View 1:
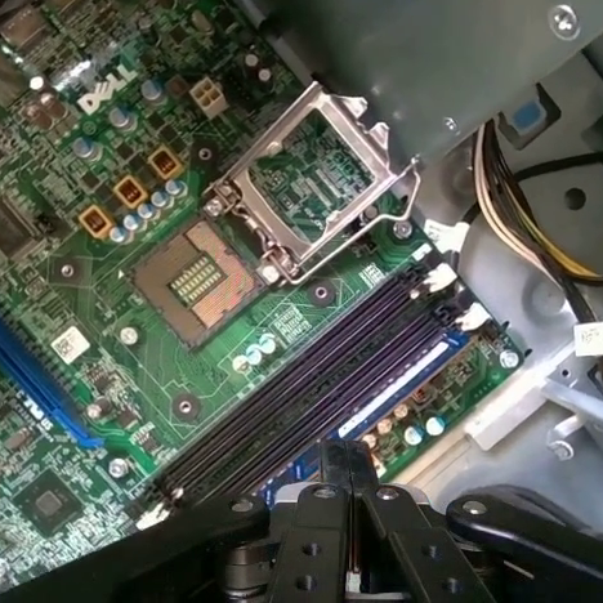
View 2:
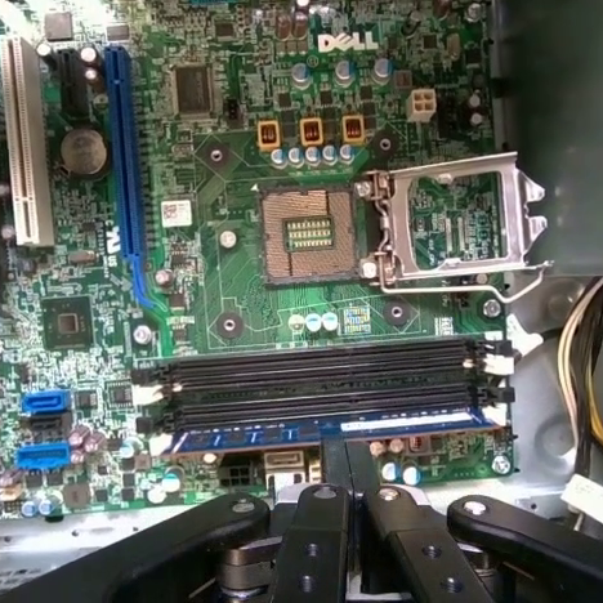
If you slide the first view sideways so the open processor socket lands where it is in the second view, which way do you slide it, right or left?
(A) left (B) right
(B)
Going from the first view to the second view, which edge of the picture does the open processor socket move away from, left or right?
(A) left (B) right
(A)
